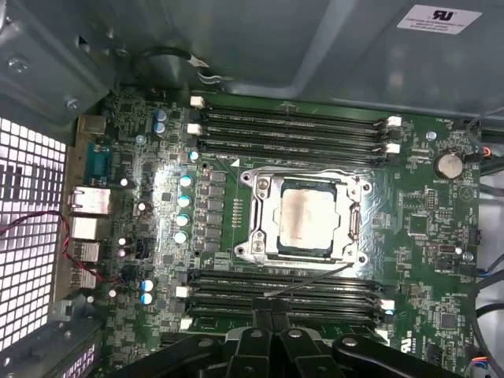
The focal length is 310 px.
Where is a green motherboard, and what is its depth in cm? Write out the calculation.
Position in the image: (184, 168)
Opposite edges: (112, 231), (476, 228)
Size in the image = √((476 - 112)² + (231 - 228)²) = 364 px
Physical size ≈ 28.8 cm
Distance = focal length · physical size / size in the image = 310 · 28.8 / 364 = 24.5 cm
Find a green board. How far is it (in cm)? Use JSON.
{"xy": [417, 213], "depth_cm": 24.9}
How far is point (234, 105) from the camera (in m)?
0.24
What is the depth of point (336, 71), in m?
0.20
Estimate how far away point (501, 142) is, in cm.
27.4
